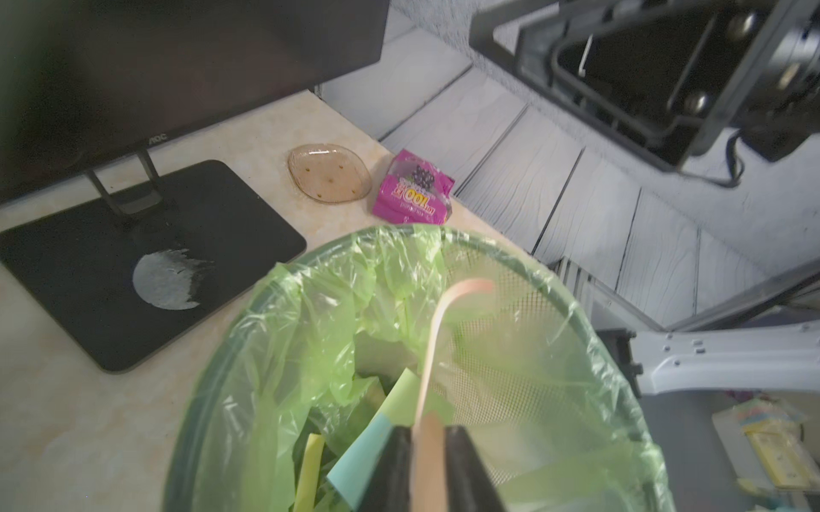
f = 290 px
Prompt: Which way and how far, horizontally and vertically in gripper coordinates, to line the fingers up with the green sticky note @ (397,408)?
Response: left 2.1 cm, down 19.0 cm

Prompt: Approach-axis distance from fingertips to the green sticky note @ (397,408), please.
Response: 15.7 cm

